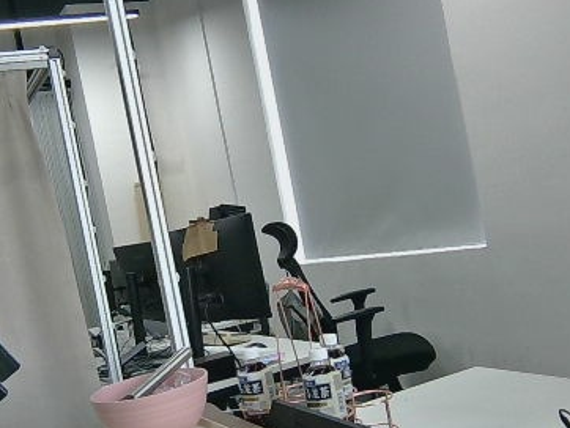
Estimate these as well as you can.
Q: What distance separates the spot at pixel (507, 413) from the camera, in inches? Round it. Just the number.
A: 52
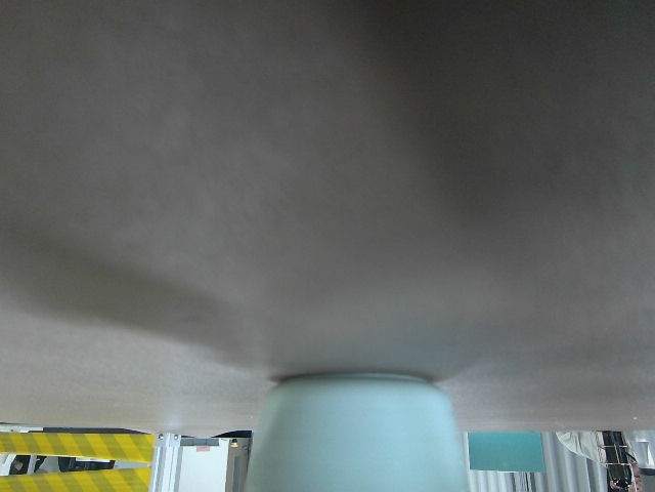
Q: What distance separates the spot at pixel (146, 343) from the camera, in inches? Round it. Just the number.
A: 4
